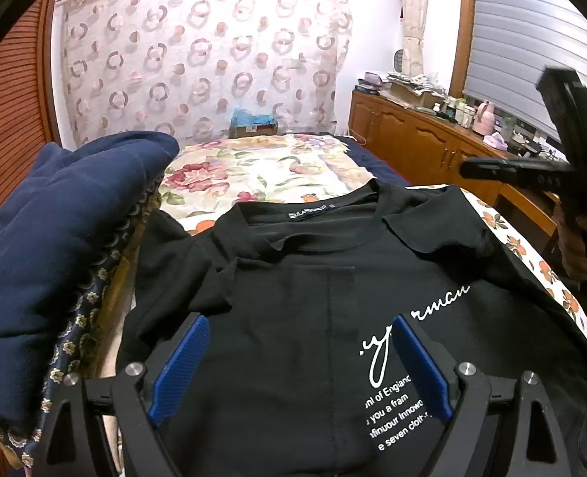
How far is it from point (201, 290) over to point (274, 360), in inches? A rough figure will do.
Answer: 3 in
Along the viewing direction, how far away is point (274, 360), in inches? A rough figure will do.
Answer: 6 in
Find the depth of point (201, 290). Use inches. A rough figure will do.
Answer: 7 in
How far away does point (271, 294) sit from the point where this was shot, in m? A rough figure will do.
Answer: 0.20 m
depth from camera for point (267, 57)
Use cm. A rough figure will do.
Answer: 156 cm
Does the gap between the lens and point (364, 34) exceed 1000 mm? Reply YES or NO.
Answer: YES
